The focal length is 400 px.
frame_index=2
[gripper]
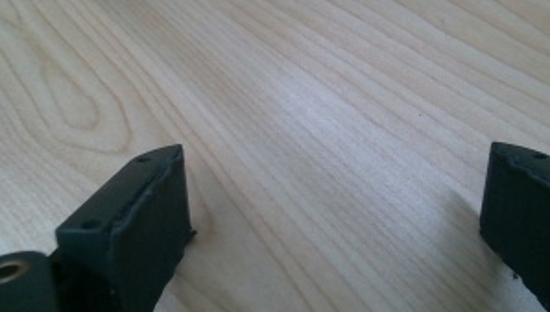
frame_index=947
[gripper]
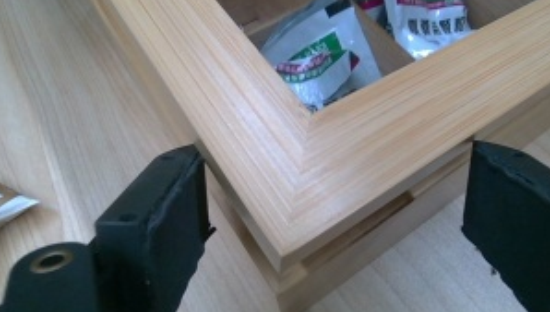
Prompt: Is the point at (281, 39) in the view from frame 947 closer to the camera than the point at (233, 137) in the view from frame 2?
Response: No

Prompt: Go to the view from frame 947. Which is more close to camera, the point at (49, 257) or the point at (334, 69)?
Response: point at (49, 257)

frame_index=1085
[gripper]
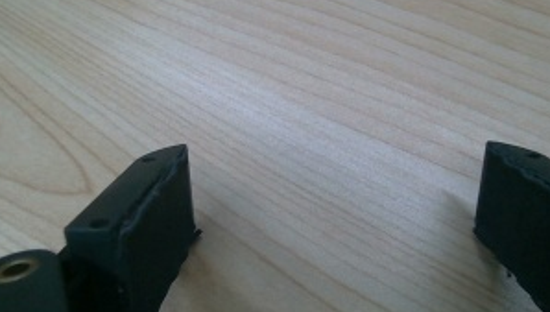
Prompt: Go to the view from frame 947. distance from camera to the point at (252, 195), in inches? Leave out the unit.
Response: 3.2

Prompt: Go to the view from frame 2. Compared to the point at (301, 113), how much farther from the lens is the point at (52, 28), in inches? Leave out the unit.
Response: 0.8

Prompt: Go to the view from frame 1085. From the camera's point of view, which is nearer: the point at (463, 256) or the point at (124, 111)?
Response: point at (463, 256)

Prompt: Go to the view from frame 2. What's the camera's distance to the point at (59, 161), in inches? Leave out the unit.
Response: 4.6

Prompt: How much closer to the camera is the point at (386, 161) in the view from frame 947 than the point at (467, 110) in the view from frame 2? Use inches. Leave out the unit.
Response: 1.3

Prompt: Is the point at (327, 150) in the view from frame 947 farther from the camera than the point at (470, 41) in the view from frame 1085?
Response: No

